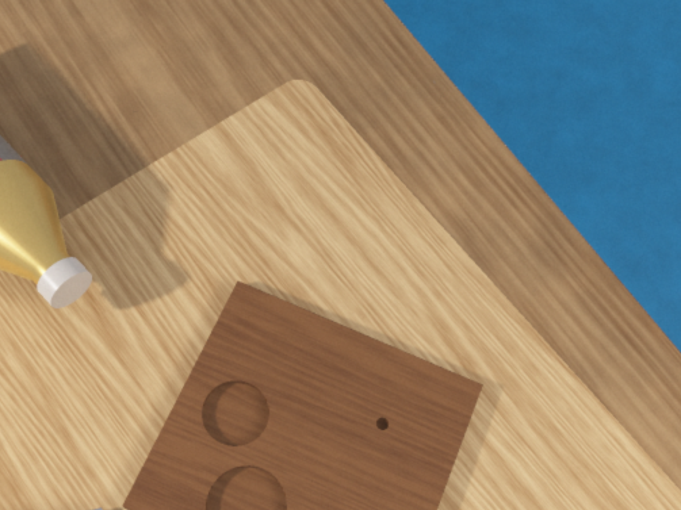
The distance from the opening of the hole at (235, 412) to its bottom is 0.6 cm.
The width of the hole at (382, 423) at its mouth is 0.8 cm.
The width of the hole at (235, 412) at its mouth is 4.1 cm.
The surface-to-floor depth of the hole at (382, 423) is 0.5 cm.
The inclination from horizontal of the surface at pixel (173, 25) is 0°.
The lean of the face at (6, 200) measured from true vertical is 63°.
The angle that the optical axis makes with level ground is 64°.
